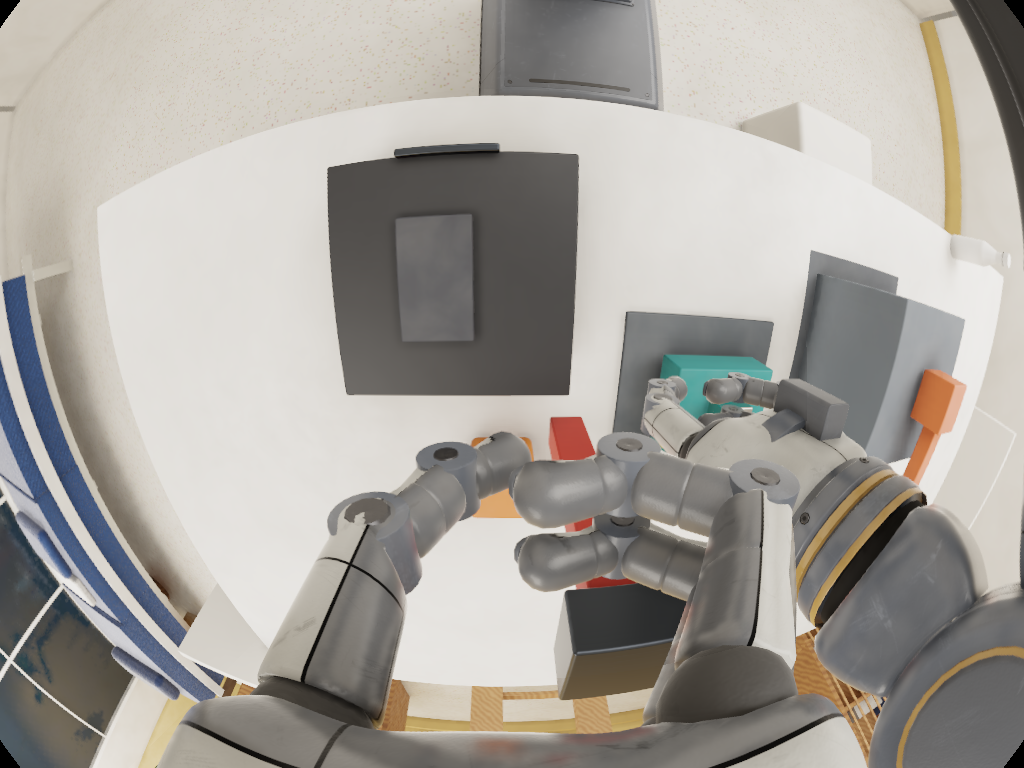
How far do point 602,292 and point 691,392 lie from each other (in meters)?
0.14

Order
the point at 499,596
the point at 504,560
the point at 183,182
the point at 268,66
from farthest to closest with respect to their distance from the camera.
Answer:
the point at 268,66
the point at 499,596
the point at 504,560
the point at 183,182

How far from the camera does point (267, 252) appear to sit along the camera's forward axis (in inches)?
13.34

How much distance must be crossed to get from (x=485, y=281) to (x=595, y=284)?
0.442ft

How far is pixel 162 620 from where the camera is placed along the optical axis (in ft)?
4.52

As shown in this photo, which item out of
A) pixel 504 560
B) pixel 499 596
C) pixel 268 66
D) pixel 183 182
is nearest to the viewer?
pixel 183 182

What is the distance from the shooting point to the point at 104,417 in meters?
1.28

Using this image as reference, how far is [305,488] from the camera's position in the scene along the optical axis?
459 mm

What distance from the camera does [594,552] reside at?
87 mm

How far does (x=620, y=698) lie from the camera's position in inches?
95.37

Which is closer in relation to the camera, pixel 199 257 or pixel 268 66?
pixel 199 257

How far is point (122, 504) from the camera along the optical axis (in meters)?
1.55

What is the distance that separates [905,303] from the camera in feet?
0.72

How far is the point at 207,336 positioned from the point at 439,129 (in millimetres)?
379

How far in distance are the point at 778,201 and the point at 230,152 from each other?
0.64 meters

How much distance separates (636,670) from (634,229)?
14.27 inches

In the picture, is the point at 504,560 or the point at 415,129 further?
the point at 504,560

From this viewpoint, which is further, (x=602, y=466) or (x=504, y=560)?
(x=504, y=560)

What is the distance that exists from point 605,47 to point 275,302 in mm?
919

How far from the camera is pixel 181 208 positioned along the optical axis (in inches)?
12.02

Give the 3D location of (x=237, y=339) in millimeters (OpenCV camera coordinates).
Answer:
(-338, -55, 375)

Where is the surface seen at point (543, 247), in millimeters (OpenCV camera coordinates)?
(24, -104, 273)

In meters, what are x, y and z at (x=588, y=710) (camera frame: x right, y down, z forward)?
(0.525, 2.241, 1.858)
